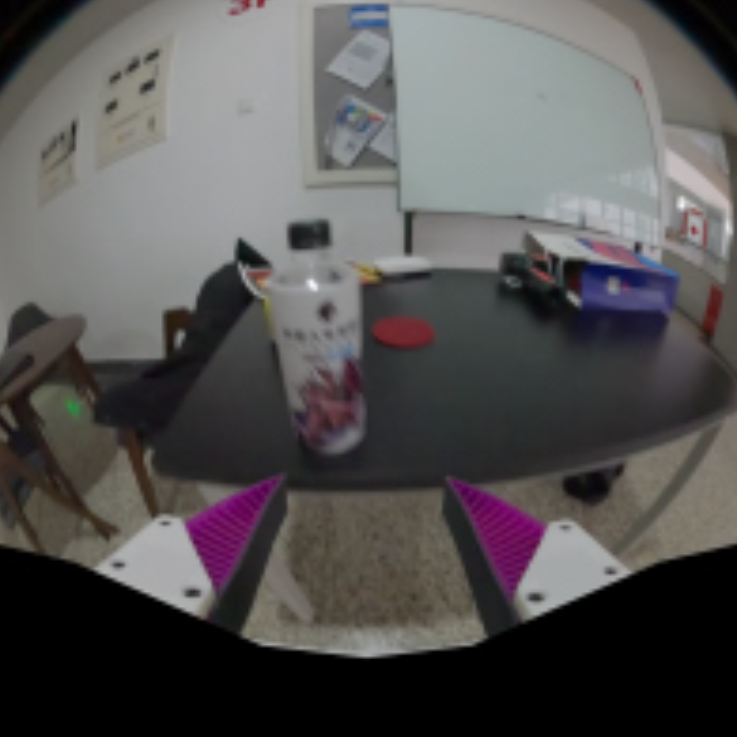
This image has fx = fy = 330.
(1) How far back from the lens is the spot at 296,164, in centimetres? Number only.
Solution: 123.5
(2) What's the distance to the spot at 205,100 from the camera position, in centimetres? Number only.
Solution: 100.4
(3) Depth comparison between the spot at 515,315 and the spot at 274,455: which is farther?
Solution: spot at 515,315
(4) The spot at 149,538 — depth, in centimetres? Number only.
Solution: 8.0
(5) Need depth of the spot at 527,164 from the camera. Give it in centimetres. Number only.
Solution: 86.2
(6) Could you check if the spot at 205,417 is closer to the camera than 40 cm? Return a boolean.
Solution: True
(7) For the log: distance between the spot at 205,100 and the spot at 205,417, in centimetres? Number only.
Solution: 159.8
